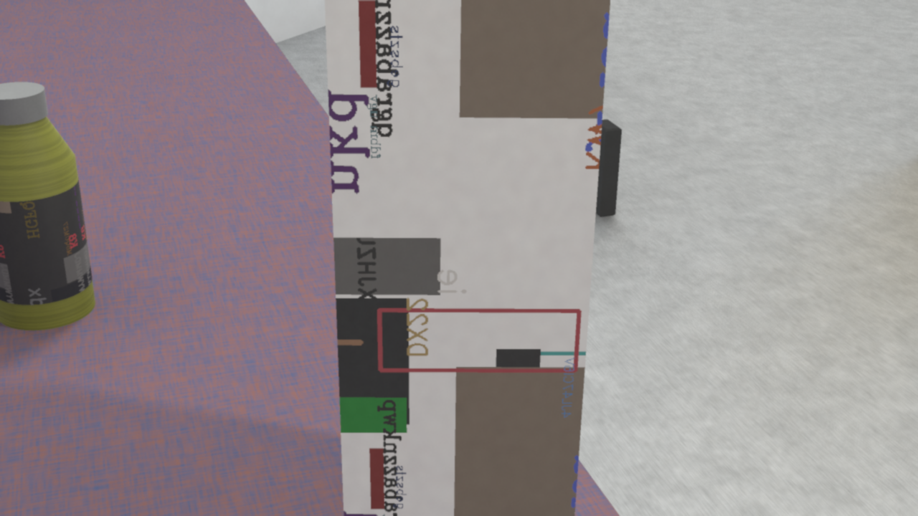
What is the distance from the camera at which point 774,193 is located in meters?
2.761

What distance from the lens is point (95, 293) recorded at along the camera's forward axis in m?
0.627

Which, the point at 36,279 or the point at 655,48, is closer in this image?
the point at 36,279

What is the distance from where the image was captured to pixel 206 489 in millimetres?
467

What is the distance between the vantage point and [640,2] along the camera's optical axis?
185.22 inches

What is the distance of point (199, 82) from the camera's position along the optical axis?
1.003m

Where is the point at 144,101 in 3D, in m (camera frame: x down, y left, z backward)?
(-0.131, 0.264, -0.949)

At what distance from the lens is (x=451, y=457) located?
0.263 meters

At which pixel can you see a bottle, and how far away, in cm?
[39,218], 56.4 cm

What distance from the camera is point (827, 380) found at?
77.39 inches

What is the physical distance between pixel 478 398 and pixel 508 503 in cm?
3.0

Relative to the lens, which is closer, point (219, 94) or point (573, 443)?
point (573, 443)

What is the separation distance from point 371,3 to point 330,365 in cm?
35.9

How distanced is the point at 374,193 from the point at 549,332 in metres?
0.050

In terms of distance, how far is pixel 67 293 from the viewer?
0.587 meters

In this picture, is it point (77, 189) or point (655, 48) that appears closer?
point (77, 189)

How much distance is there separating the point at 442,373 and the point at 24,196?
14.71 inches

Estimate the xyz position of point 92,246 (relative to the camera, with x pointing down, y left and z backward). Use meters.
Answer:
(-0.007, 0.221, -0.684)
